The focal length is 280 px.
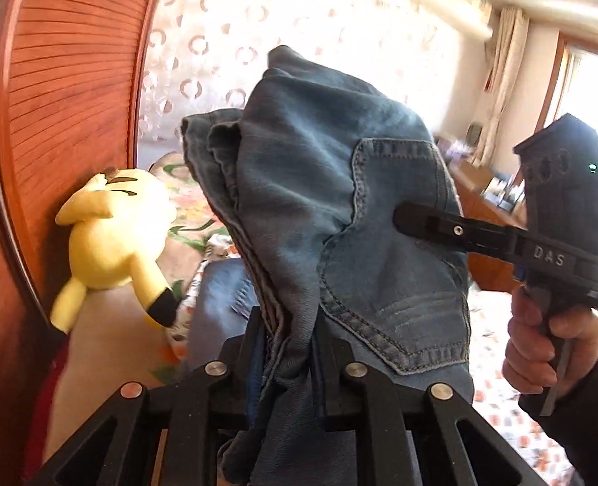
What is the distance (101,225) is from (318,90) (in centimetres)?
47.9

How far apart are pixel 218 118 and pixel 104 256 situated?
1.446 ft

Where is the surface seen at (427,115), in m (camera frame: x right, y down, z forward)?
(1.048, -1.031, 1.923)

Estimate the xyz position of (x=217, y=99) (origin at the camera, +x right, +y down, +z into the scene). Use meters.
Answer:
(-0.534, -0.967, 1.637)

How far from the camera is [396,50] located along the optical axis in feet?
5.202

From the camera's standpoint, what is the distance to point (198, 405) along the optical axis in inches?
2.38

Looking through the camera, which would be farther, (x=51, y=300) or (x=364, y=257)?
(x=51, y=300)

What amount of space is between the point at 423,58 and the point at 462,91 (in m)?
0.481

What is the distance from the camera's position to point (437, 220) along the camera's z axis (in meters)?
0.137

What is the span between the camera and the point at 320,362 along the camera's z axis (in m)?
0.084

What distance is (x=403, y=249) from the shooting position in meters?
0.134

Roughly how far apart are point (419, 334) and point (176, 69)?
1963 millimetres

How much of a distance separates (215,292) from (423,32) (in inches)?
90.37

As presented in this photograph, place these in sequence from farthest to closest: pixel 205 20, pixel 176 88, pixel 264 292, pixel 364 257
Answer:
pixel 176 88
pixel 205 20
pixel 364 257
pixel 264 292

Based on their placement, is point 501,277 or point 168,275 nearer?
point 168,275

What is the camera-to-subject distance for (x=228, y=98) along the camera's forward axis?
5.410ft

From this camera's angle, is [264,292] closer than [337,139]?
Yes

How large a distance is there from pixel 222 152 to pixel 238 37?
183.5cm

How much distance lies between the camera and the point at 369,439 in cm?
5.3

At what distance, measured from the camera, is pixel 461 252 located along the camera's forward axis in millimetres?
143

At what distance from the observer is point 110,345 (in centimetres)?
40.0

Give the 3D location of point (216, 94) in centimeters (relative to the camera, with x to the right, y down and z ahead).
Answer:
(-54.0, -99.2, 161.5)

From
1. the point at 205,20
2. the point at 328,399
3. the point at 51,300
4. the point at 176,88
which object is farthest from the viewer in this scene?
the point at 176,88
